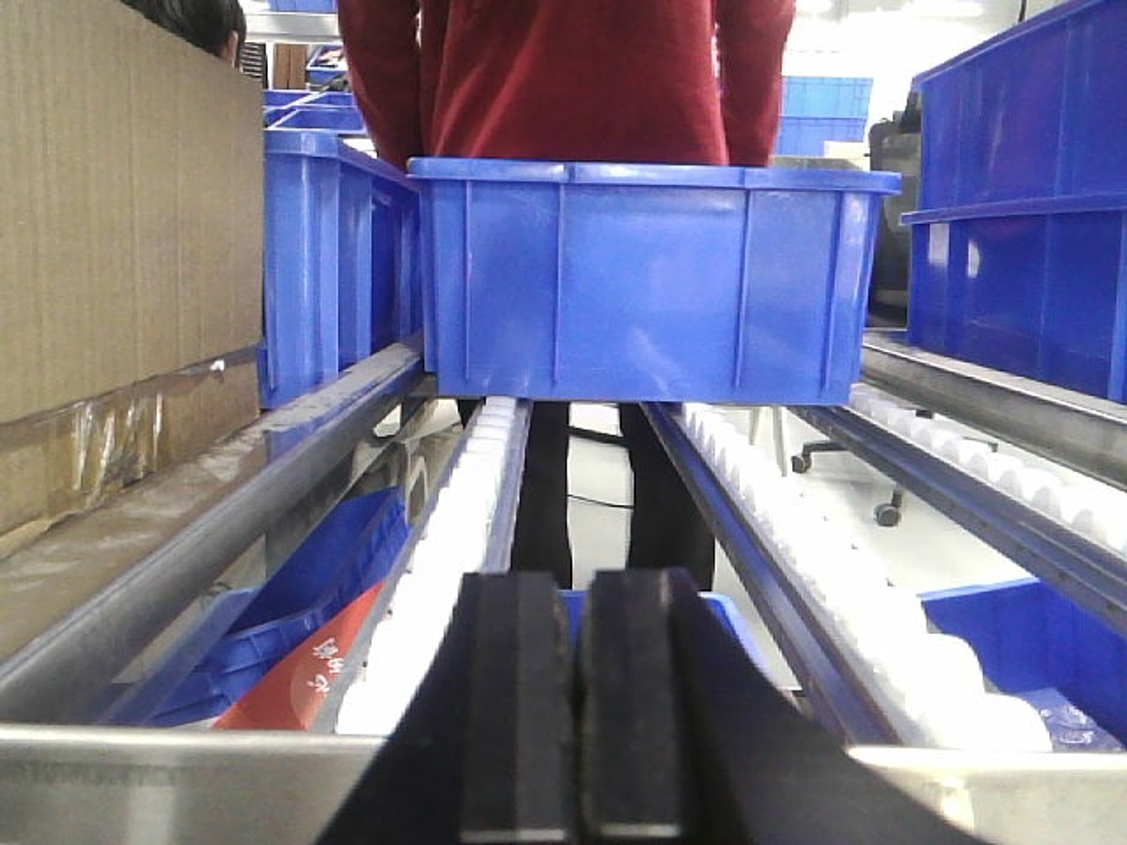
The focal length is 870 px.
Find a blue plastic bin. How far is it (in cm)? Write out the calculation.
Location: (652, 282)
Opposite edges: (424, 276), (867, 289)
Size in the image = √((867 - 424)² + (289 - 276)²) = 443 px
True size ≈ 33.1 cm
Distance from the camera = focal length · true size / size in the image = 870 · 33.1 / 443 = 65.0 cm
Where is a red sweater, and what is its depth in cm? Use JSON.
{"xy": [564, 78], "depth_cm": 87.5}
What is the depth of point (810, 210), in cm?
62.2
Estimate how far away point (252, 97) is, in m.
0.471
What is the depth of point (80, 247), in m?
0.317
